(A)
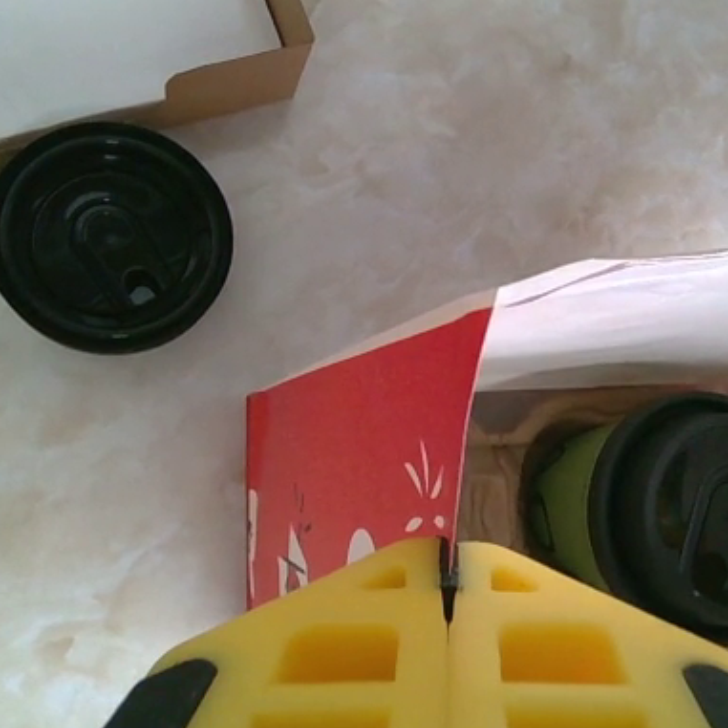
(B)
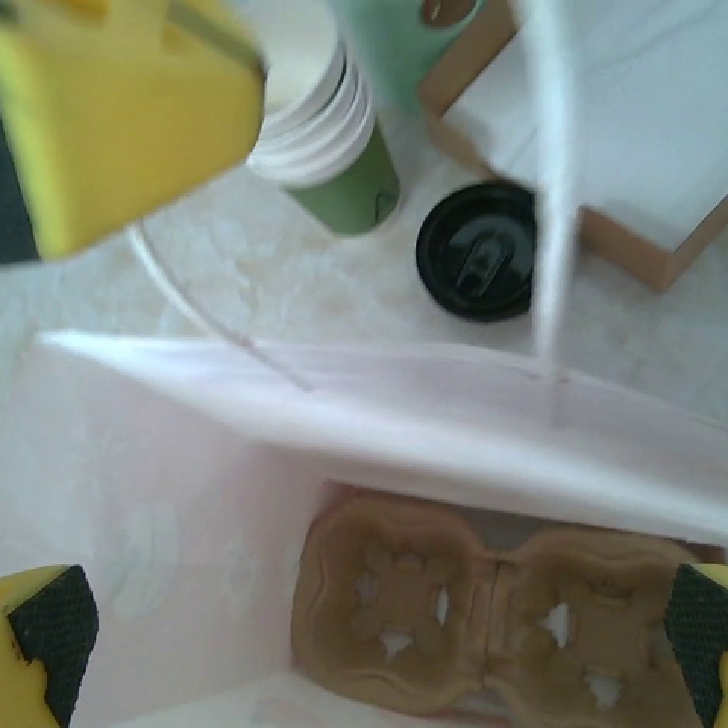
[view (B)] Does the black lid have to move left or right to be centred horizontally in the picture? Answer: Left
